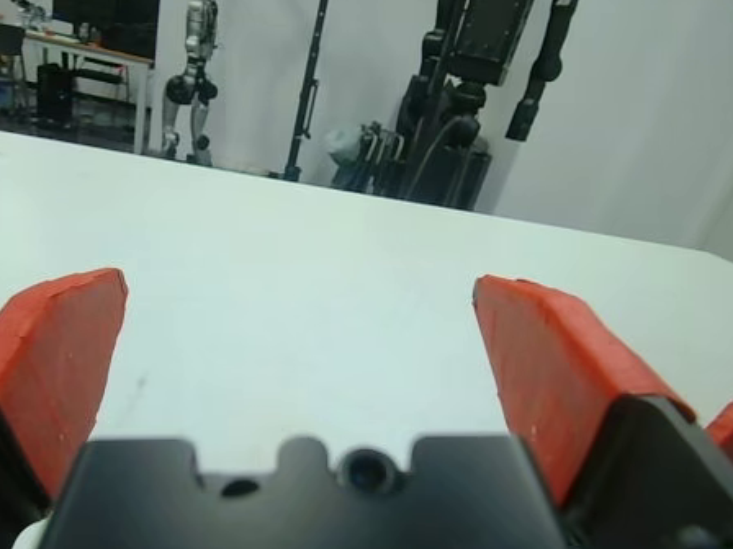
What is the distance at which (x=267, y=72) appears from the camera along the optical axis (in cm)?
267.9

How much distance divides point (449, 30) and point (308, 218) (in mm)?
1200

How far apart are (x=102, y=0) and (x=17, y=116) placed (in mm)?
848

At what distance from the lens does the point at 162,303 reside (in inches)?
10.73

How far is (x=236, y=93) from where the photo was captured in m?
2.711

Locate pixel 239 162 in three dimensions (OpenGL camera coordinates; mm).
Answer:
(-725, 638, -2830)

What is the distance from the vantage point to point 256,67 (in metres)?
2.669

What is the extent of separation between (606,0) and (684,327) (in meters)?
2.248

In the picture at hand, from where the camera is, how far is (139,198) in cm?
44.9

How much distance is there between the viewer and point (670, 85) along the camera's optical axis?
93.80 inches

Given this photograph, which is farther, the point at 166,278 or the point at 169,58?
the point at 169,58

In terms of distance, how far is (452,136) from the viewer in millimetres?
1673

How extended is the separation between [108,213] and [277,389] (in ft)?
0.858

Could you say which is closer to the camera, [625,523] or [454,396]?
[625,523]

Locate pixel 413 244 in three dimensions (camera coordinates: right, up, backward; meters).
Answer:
(0.048, 0.031, -0.531)

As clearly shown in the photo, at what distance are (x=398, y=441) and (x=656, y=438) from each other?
0.148m

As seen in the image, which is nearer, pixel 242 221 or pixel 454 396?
pixel 454 396

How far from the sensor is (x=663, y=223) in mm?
2567

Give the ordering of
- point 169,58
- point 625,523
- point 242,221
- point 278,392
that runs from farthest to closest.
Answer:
1. point 169,58
2. point 242,221
3. point 278,392
4. point 625,523

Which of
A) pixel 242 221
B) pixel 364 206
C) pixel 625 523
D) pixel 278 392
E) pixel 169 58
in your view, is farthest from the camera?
pixel 169 58

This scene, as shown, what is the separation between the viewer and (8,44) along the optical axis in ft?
8.168

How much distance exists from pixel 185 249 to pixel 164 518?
336 mm

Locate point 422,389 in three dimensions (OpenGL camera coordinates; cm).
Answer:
(3.0, -6.1, -26.0)
